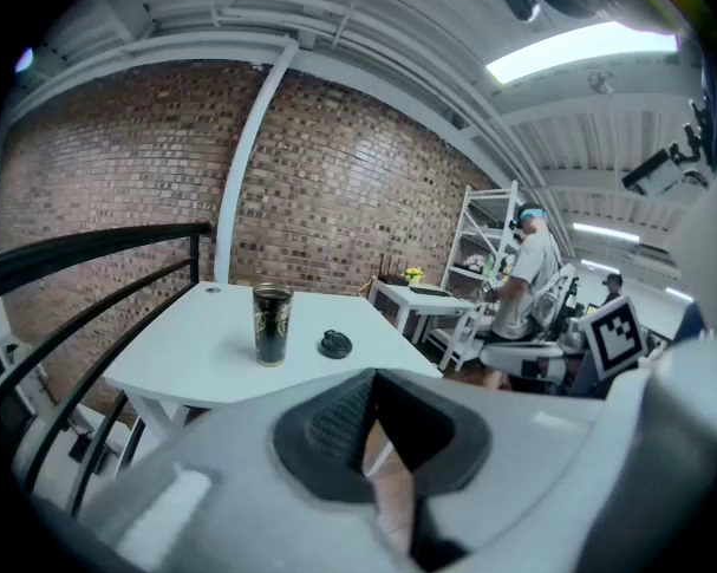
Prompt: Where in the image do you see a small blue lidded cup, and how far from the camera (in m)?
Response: no small blue lidded cup visible

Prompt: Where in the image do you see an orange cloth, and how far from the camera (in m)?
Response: not in this picture

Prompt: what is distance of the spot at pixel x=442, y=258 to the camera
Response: 1.80 m

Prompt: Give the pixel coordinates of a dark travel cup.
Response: x=273, y=325

